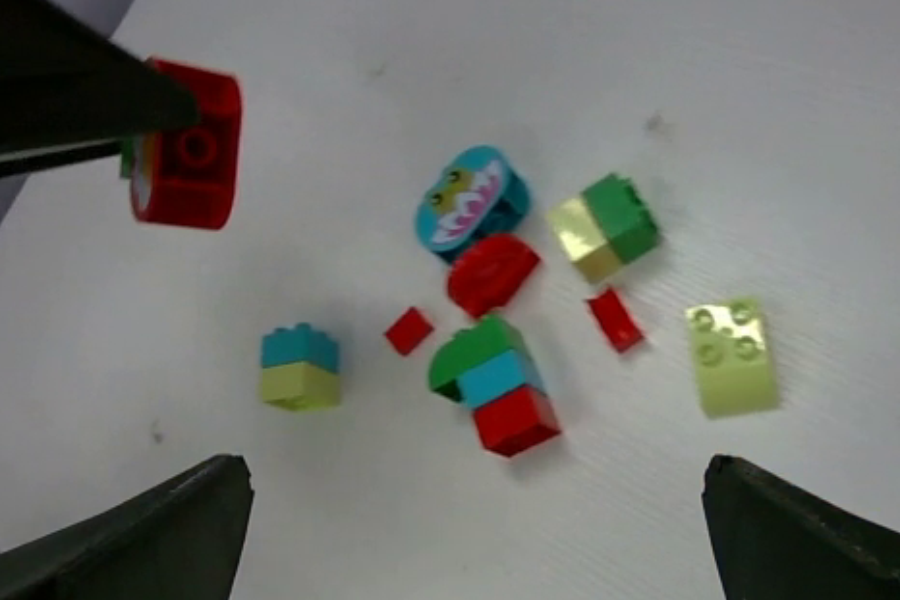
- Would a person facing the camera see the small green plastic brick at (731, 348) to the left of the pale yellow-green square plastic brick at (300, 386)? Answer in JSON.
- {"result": "yes"}
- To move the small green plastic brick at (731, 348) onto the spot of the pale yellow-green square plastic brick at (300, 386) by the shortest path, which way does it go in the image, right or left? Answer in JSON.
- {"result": "left"}
